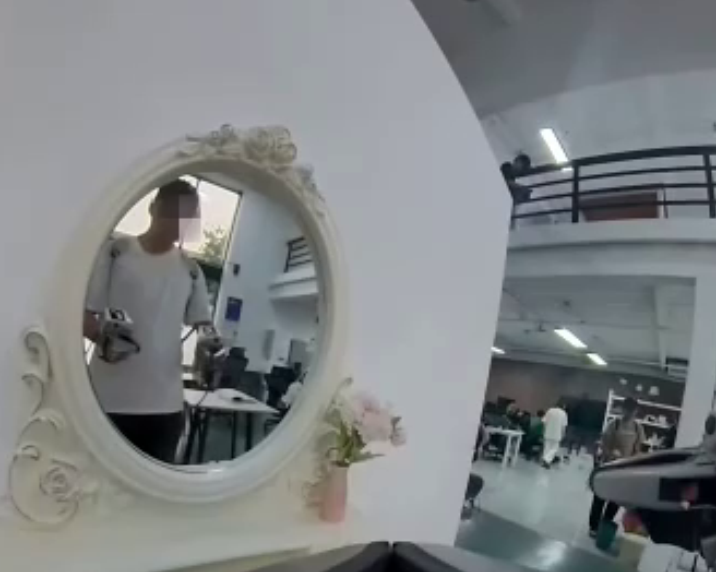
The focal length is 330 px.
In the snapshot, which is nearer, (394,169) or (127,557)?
(127,557)

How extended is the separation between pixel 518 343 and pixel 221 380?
441.6 centimetres

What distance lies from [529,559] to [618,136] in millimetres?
4811

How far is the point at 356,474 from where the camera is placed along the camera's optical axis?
707 mm

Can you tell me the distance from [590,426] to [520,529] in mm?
2123

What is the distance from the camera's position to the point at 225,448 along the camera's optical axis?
22.18 inches

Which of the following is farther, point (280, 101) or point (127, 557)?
point (280, 101)

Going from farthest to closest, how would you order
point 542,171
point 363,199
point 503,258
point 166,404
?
point 542,171
point 503,258
point 363,199
point 166,404

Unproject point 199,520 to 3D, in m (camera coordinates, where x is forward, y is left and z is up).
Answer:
(0.472, 0.303, -0.403)

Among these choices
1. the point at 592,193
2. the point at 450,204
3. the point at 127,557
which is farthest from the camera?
the point at 592,193

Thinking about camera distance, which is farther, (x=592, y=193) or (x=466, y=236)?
(x=592, y=193)

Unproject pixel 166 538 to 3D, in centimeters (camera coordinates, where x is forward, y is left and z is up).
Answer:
(40.7, 33.6, -39.2)

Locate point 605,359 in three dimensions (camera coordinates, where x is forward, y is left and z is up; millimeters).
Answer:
(3853, -3490, -849)

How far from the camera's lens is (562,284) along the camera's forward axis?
3.004 m

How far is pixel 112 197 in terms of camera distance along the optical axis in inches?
18.30

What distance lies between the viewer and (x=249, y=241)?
25.76 inches

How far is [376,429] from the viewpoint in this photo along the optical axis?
1.864 feet

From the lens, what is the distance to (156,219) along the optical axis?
53.5cm

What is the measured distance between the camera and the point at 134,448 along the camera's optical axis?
44.8cm

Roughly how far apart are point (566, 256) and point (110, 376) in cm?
323.7

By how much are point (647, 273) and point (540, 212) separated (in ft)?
3.849

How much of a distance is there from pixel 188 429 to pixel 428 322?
67.3 cm

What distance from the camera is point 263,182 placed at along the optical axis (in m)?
0.646
